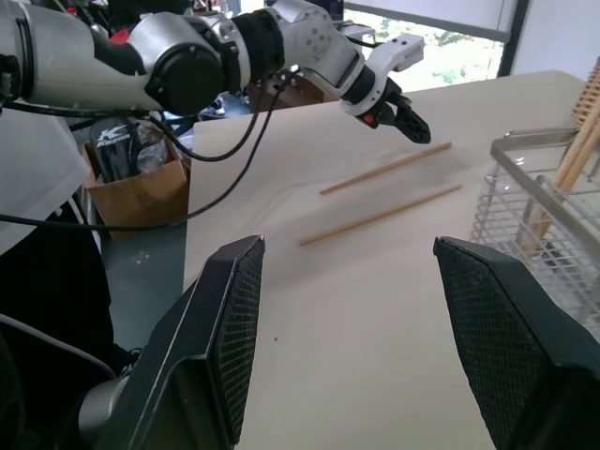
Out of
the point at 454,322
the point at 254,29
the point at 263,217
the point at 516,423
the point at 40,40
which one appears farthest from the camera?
the point at 263,217

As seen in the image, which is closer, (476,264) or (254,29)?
(476,264)

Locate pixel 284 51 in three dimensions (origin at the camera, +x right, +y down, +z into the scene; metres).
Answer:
(-0.010, -0.171, 0.366)

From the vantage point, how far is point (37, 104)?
270mm

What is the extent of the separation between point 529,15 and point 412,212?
884mm

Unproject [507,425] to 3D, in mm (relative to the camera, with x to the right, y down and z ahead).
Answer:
(38, 36, 65)

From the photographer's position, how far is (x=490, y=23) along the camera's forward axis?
1.088m

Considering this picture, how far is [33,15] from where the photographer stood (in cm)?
24.4

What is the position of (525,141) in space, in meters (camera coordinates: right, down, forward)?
(0.184, -0.066, 0.294)

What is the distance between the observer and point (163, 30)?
297 mm

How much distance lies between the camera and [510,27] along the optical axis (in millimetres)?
1028

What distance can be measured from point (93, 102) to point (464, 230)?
38.6 cm

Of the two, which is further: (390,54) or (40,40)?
(390,54)

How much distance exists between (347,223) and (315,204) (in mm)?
57

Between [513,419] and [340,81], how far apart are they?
41.4 centimetres

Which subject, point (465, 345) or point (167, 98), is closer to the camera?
point (465, 345)

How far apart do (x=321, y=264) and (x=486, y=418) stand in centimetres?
32.8

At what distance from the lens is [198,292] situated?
0.226 ft

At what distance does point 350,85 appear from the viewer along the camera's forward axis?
432 mm

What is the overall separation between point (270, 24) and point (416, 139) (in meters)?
0.256

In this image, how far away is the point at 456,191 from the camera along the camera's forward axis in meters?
0.478

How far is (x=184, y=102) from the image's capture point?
311 mm

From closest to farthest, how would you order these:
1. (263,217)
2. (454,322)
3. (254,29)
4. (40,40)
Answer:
1. (454,322)
2. (40,40)
3. (254,29)
4. (263,217)
